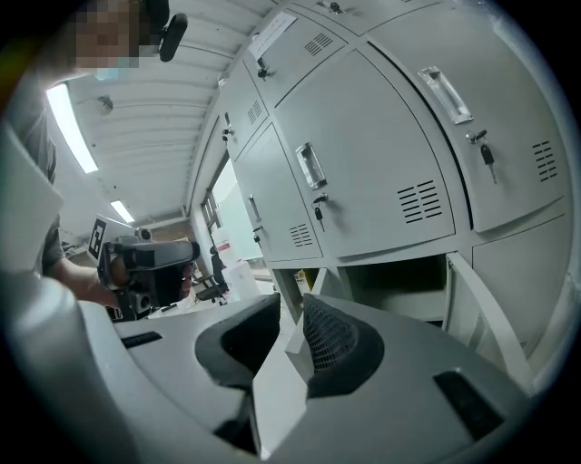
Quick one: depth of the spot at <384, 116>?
Around 17.2 centimetres.
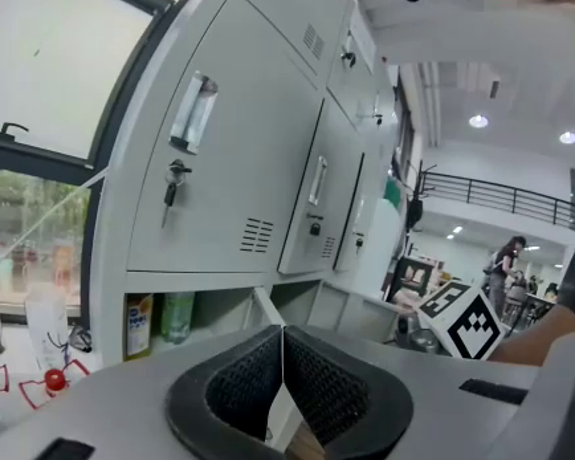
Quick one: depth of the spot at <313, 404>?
Around 7.6 centimetres.
